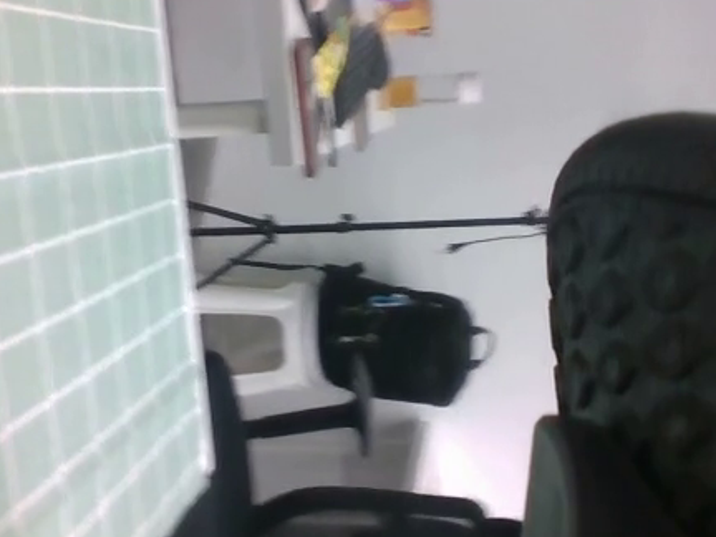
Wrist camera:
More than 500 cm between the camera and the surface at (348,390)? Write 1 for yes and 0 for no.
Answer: 0
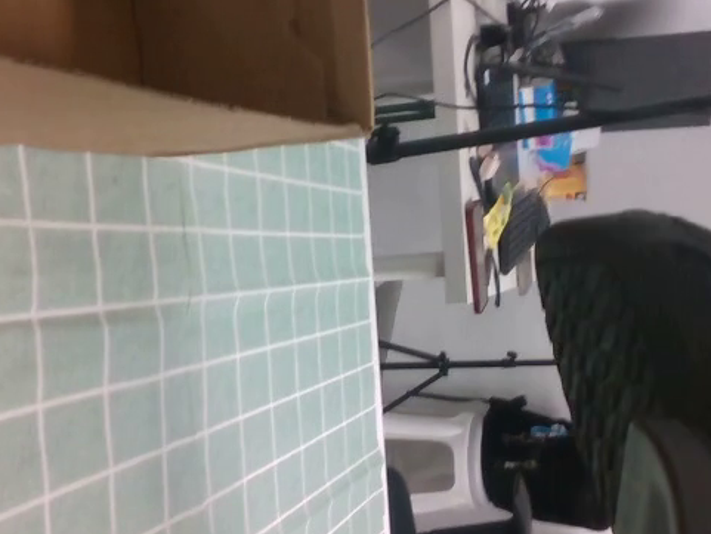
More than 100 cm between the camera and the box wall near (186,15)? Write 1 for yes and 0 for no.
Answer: 0
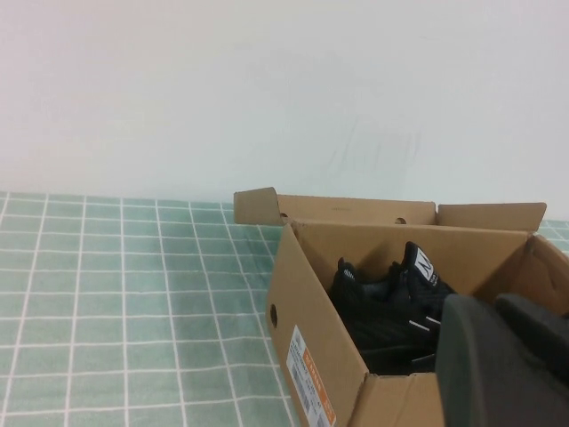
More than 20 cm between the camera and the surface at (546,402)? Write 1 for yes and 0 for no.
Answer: 0
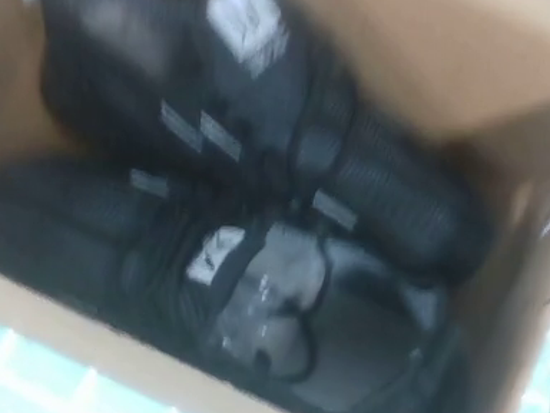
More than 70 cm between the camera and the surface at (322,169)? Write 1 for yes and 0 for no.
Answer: 0
